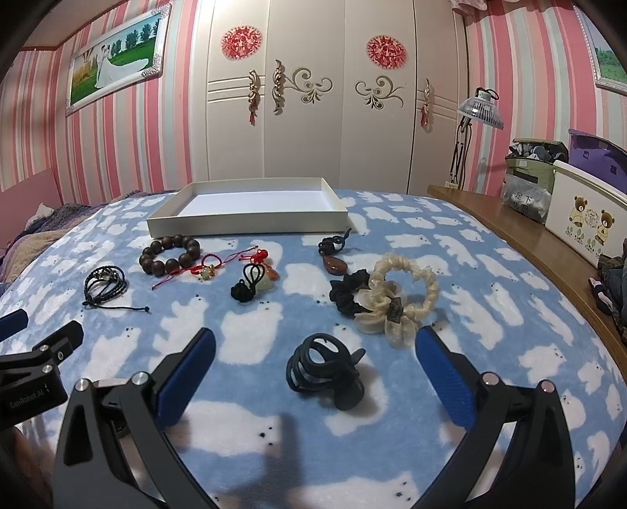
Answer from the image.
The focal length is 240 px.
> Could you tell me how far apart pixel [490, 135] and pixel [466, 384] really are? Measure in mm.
1492 mm
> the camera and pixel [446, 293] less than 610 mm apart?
yes
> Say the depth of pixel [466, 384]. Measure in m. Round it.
0.06 m
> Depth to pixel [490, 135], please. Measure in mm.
959 mm
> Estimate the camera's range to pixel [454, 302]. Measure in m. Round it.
0.23 m
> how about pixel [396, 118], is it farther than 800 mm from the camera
yes
